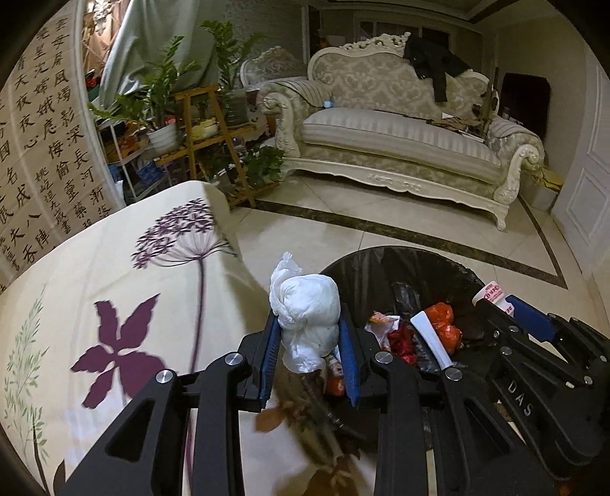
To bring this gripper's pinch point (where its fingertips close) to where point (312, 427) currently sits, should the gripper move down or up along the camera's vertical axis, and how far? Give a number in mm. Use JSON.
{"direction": "down", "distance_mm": 115}

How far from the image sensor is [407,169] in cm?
123.2

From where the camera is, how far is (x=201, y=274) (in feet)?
0.631

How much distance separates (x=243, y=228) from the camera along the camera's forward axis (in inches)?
48.42

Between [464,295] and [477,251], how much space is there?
3.490ft

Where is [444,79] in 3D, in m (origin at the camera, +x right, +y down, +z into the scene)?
(1.012, -1.305, 1.130)

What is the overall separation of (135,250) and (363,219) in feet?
3.872

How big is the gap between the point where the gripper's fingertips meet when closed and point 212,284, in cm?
9.7

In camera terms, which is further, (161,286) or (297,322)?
(161,286)

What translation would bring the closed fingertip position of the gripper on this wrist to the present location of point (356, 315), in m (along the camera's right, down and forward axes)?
(0.067, 0.046, 0.180)

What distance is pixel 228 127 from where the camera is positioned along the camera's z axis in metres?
1.025

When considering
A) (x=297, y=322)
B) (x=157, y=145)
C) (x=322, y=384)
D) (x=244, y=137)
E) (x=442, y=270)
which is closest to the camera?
(x=297, y=322)

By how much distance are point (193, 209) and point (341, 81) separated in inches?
73.01

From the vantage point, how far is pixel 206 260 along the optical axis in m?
0.204

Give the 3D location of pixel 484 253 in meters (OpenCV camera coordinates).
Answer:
(0.998, -0.017, 1.045)

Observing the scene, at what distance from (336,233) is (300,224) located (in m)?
0.205

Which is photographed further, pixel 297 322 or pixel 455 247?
pixel 455 247

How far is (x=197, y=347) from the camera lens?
0.475 ft

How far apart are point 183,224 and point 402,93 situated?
1.860 meters

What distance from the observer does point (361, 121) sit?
3.836ft

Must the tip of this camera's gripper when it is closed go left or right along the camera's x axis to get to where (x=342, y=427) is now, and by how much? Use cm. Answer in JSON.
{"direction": "right", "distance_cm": 3.0}

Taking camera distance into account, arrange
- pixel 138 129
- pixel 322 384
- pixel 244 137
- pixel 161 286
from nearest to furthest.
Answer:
pixel 161 286 < pixel 322 384 < pixel 138 129 < pixel 244 137

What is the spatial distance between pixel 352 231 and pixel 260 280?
533 mm

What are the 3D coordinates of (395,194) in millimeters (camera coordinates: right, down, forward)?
(574, -405, 1427)

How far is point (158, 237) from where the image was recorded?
9.29 inches

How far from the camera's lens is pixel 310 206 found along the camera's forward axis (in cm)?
135.7

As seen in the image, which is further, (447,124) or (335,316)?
(447,124)
